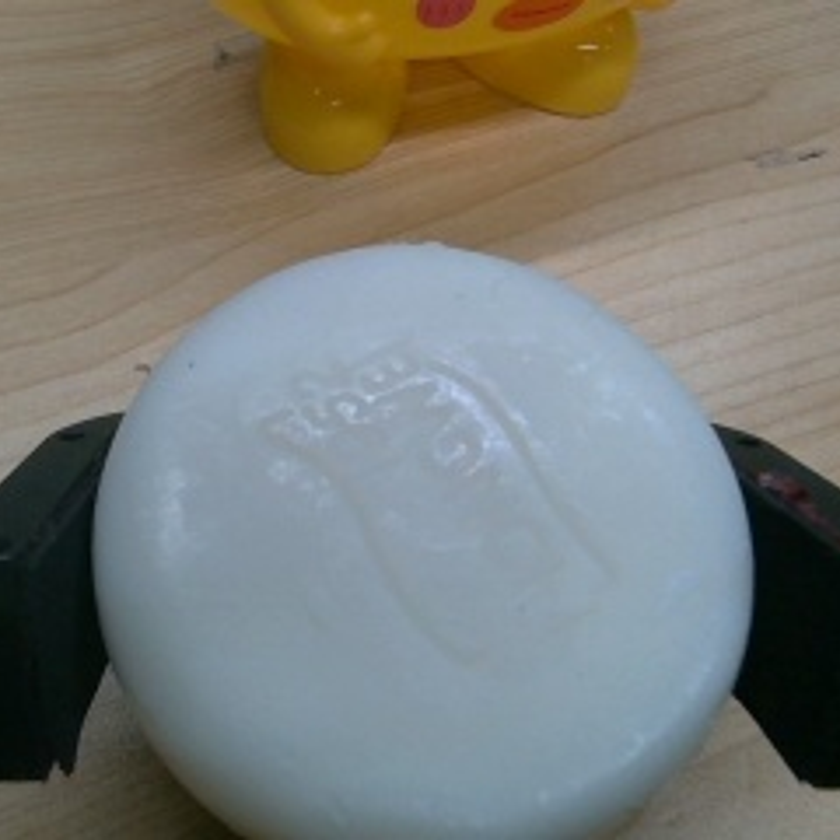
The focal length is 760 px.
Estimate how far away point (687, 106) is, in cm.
17.6
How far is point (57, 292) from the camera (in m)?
0.147
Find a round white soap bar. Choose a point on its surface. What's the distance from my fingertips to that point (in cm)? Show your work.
Where the fingertips would meet: at (391, 464), depth ≈ 11.2 cm
Round white soap bar: at (421, 540), depth ≈ 6.7 cm
Ahead = object depth − fingertip depth = 6.7 − 11.2 = -4.5 cm
Right of the fingertips ≈ -0.2 cm
Down from the fingertips ≈ 0.4 cm
Total distance = √(ahead² + right² + down²) = √((-4.5)² + (-0.2)² + 0.4²) = 4.5 cm
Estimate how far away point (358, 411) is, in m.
0.071
